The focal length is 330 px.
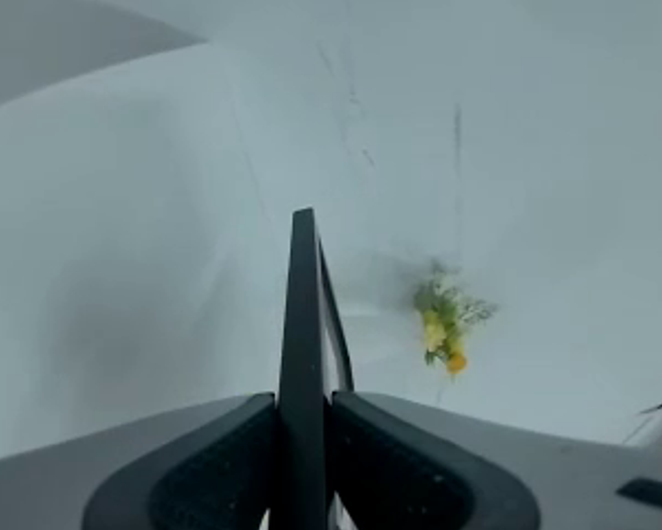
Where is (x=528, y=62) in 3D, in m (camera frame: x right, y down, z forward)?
(0.275, -0.269, 0.370)

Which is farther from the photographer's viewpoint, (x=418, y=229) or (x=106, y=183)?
(x=418, y=229)

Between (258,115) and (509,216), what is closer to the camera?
(258,115)

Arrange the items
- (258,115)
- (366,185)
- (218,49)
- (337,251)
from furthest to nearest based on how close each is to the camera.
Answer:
1. (337,251)
2. (366,185)
3. (258,115)
4. (218,49)

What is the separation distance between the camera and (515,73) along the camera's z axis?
15.02 inches

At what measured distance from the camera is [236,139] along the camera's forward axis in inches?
17.14

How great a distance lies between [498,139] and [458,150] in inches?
2.46

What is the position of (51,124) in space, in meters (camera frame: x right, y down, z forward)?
(-0.155, -0.076, 0.139)

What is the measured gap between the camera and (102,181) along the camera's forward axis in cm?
18.2

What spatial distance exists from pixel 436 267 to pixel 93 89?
22.48 inches

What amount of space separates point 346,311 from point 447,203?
0.961 feet

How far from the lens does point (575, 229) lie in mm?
540

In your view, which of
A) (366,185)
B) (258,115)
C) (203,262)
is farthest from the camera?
(366,185)

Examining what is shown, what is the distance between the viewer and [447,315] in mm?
567

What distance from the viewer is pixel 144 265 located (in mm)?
220

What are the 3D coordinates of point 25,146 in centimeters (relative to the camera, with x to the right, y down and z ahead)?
(-15.5, -5.7, 12.2)

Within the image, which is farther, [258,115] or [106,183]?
[258,115]

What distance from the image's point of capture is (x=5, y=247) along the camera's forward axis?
0.11m

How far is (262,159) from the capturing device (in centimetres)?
48.1

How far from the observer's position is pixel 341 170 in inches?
19.30

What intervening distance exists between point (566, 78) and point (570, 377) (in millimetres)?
842

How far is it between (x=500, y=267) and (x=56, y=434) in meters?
0.66

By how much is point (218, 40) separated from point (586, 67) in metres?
0.52
